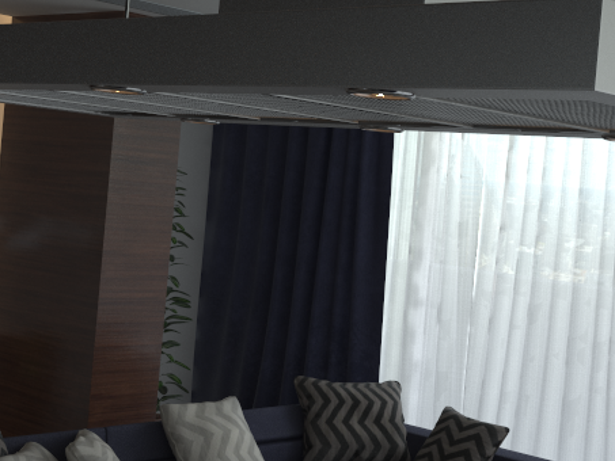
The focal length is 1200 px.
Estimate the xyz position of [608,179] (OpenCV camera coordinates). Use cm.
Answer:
(156, -26, 616)

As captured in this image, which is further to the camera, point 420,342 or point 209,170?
point 209,170

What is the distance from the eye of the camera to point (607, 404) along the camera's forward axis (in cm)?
610

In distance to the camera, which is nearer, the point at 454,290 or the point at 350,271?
the point at 454,290

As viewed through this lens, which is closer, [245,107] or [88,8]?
[245,107]

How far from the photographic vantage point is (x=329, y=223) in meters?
7.38

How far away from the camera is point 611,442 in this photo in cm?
610

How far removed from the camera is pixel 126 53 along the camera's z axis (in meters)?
1.07

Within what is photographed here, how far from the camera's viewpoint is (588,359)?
6267 mm

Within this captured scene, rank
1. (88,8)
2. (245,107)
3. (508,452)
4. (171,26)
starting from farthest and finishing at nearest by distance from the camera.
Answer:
(88,8) > (508,452) > (245,107) > (171,26)

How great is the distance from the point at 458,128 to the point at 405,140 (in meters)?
5.85

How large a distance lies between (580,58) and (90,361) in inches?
228

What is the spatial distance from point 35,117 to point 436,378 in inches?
107

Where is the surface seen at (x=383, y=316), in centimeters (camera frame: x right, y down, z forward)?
(46, 52, 721)

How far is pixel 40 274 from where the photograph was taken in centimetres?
668

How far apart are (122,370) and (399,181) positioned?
1.99 metres

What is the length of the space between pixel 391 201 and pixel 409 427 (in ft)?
4.92

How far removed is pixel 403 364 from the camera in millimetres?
7032

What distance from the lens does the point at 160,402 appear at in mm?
8050

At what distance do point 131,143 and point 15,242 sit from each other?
3.34ft

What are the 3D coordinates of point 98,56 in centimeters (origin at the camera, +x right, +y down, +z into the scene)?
(-19, -16, 109)

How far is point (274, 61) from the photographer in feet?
3.08

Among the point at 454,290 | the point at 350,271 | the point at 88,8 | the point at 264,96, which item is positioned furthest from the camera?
the point at 350,271
